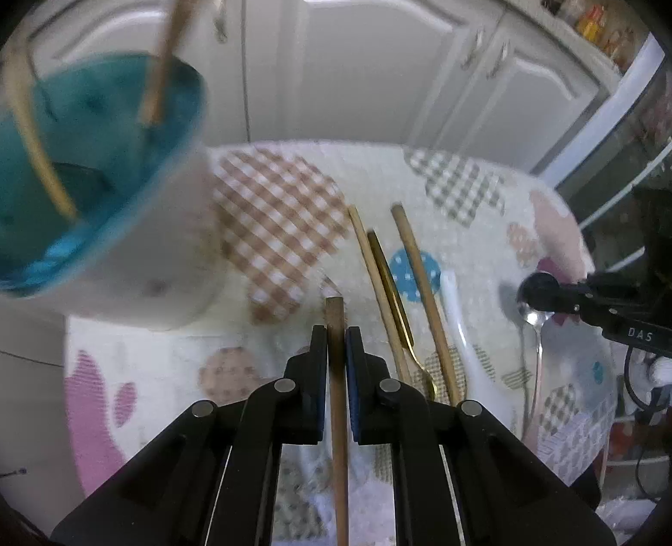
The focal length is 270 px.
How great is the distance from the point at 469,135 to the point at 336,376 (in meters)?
0.691

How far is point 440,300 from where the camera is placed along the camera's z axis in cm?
18.3

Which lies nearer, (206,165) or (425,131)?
(206,165)

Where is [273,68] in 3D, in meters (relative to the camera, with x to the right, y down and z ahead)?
(-0.110, -0.361, 0.357)

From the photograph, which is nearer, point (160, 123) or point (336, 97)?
point (160, 123)

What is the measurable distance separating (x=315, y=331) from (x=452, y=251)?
14.0 centimetres

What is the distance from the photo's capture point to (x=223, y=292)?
16.0 cm

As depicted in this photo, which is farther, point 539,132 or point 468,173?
point 539,132

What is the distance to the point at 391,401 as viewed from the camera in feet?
0.235

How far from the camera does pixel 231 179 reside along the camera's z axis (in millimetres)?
192

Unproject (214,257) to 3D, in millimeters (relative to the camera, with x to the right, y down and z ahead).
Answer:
(-66, -8, 134)

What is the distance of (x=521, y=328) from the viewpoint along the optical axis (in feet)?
0.608

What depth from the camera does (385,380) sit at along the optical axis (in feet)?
0.263

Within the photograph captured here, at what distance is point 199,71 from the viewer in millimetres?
318

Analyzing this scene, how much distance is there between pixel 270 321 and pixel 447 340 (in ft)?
0.394

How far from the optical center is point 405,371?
6.21 inches

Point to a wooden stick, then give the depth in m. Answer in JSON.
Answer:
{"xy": [338, 404], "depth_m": 0.120}

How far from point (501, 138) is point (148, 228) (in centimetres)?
80.2
